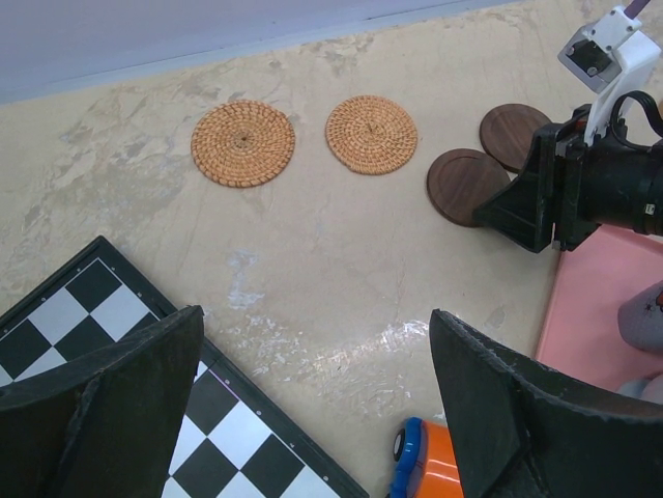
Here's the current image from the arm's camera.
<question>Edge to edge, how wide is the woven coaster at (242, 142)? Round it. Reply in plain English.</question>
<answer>roughly 11 centimeters</answer>
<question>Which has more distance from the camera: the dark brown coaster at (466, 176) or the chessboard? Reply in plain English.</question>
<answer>The dark brown coaster is further away.</answer>
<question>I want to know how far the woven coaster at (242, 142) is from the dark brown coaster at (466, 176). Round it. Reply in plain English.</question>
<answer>It's about 24 centimeters.</answer>
